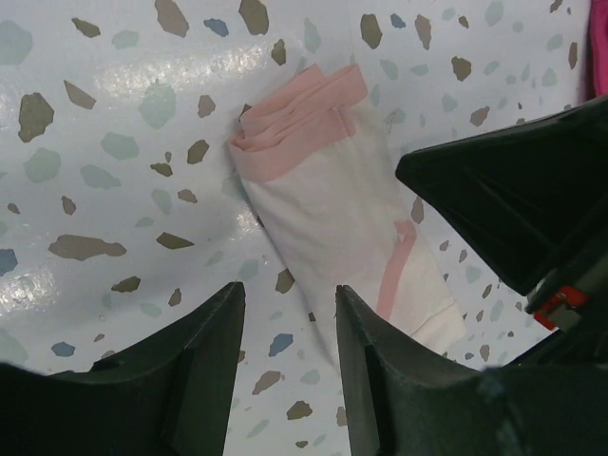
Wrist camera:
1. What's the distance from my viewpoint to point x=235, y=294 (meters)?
Roughly 0.128 m.
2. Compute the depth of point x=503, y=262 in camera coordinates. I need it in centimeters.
Roughly 14.7 cm.
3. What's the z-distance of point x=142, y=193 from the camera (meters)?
Roughly 0.179 m.
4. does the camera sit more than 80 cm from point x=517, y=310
No.
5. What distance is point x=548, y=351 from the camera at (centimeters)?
Roughly 38.7 cm.
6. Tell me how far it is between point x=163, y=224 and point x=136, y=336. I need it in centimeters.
Roughly 6.1 cm.
